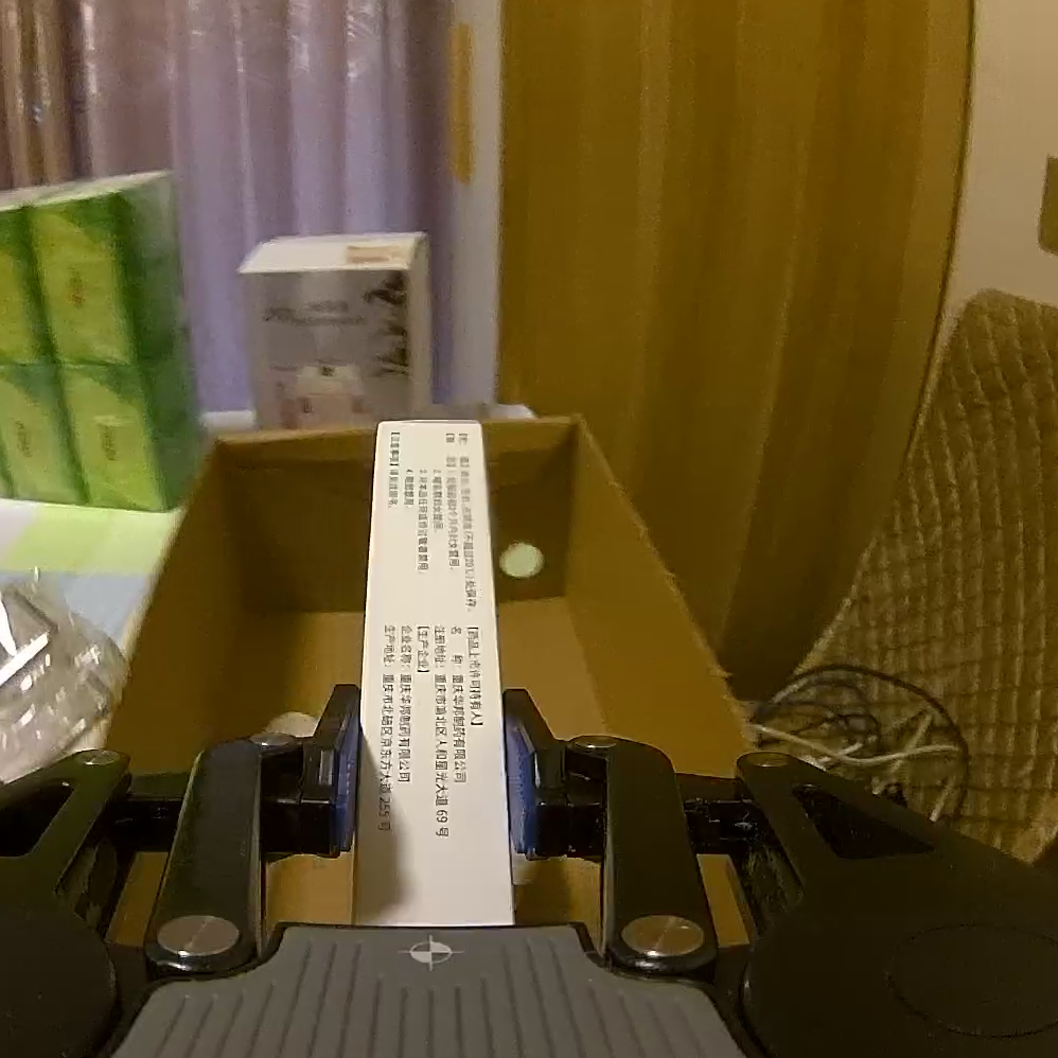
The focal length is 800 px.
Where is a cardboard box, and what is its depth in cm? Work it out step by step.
Position in the image: (339, 312)
Opposite edges: (249, 335), (430, 325)
Size in pixels = √((430 - 249)² + (335 - 325)²) = 181 px
True size ≈ 14.4 cm
Depth = focal length · true size / size in pixels = 800 · 14.4 / 181 = 63.6 cm
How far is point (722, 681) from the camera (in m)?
0.259
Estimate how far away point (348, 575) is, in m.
0.494
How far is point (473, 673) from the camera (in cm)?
12.9
